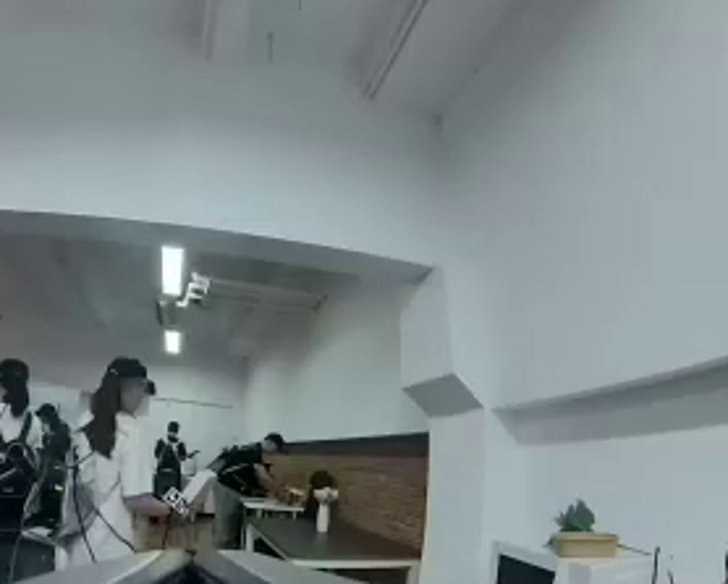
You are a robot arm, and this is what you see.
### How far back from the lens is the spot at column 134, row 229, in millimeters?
about 1502 mm

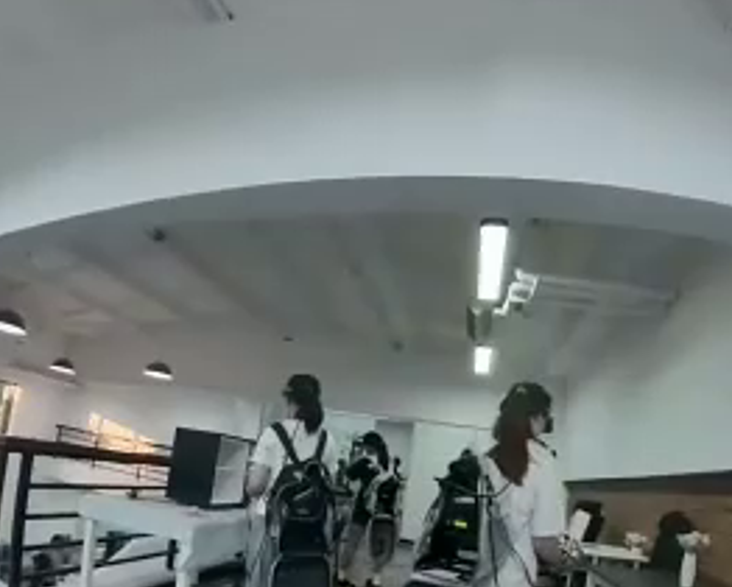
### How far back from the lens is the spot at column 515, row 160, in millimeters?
about 1428 mm

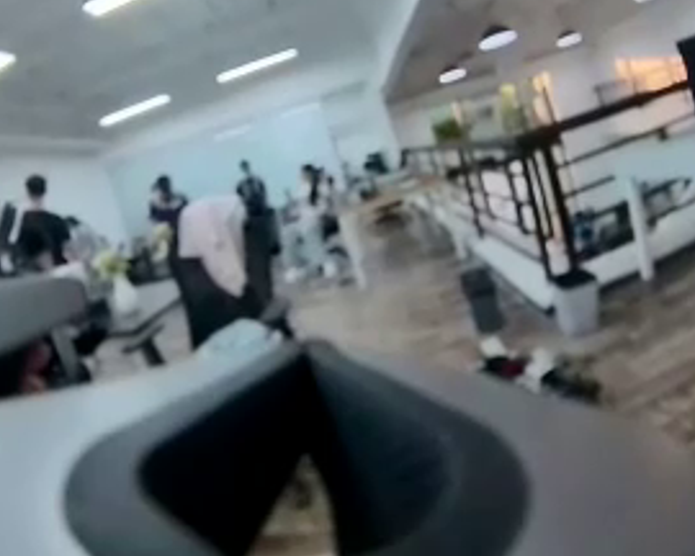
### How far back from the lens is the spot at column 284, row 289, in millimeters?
about 4207 mm

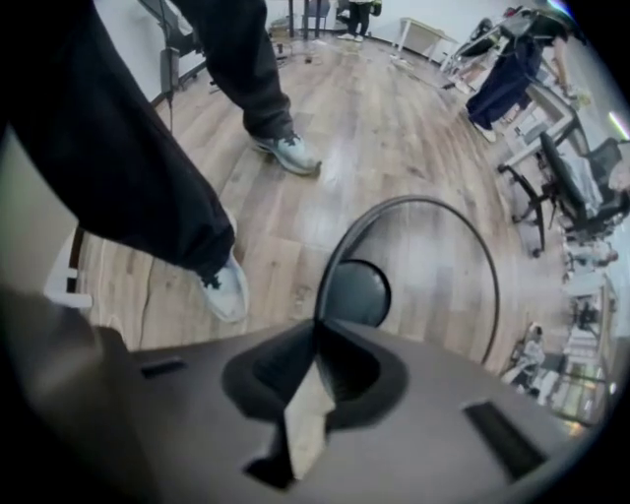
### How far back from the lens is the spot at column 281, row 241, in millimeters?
about 374 mm

